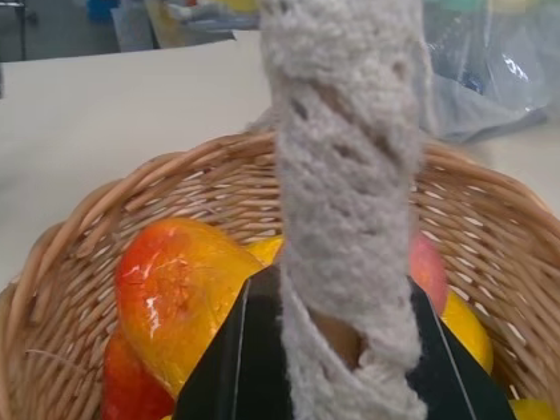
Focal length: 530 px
Query: Report the depth difference of pixel (454, 247) with respect to pixel (213, 261).
Result: 7.2 centimeters.
Query: For this image, determine the depth of pixel (149, 238).
Result: 17.9 centimeters.
Query: Tell me if pixel (439, 197) is beyond 10 centimeters from the camera.
Result: Yes.
Query: How far do you reckon pixel (454, 247) is from pixel (439, 197)?
Result: 2.5 centimeters.
Query: From the camera's viewpoint, is pixel (507, 101) closer in than pixel (8, 318)?
Result: No.
Query: Say the depth of pixel (492, 91).
Result: 46.2 centimeters.
Query: How far is pixel (8, 318) from pixel (492, 91)?
Result: 42.6 centimeters.
